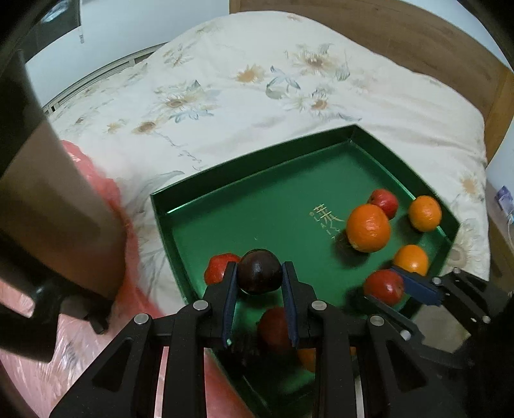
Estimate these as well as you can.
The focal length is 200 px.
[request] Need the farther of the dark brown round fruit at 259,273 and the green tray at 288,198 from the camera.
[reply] the green tray
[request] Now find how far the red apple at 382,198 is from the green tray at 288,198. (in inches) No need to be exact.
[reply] 4 in
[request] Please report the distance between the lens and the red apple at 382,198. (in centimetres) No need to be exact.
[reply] 17 cm
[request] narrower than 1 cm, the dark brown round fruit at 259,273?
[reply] no
